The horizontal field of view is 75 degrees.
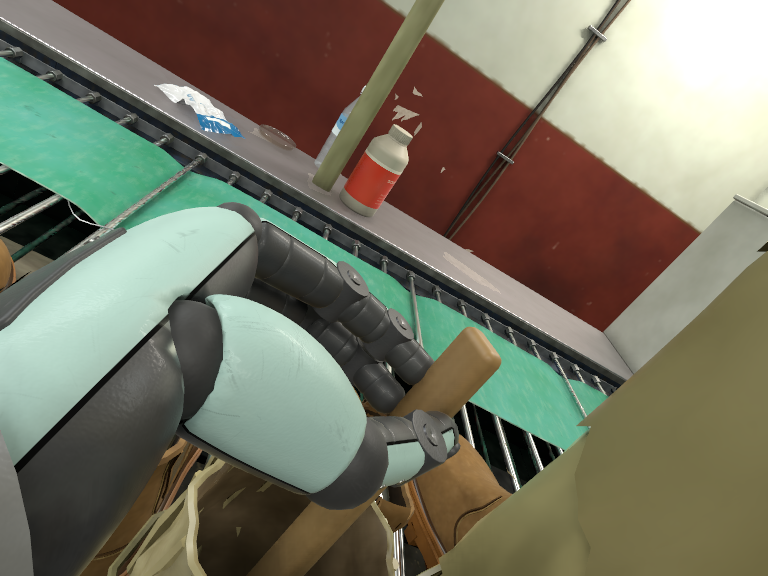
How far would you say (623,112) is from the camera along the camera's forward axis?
2415 mm

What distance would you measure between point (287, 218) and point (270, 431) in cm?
99.0

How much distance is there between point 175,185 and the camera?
0.910m

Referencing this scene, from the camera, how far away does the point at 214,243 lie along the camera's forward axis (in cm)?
9.4

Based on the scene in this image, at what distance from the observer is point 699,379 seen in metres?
0.144

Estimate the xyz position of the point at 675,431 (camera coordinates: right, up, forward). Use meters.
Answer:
(0.082, -0.041, 0.142)

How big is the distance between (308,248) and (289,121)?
2.444 metres

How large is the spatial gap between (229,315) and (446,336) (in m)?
0.961

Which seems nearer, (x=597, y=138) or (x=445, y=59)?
(x=445, y=59)

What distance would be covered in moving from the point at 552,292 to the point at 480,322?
1.764m

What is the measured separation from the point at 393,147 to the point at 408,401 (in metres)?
1.055

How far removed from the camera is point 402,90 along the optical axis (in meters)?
2.350

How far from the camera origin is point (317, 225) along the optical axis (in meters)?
1.139

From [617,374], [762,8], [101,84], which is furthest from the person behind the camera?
[762,8]

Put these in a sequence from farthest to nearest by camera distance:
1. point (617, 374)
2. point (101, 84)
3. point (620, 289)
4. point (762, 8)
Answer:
1. point (620, 289)
2. point (762, 8)
3. point (617, 374)
4. point (101, 84)

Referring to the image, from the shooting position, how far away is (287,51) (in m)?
2.263

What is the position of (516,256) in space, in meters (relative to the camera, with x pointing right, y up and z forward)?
(0.729, 0.173, 2.771)

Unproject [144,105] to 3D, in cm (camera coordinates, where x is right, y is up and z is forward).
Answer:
(-49.0, 37.3, 103.0)

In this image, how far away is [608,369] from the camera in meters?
1.381

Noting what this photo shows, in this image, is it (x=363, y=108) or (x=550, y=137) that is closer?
(x=363, y=108)

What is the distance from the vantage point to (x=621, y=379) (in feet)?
4.577

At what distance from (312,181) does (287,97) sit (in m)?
1.337

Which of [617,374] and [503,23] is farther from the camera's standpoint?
[503,23]
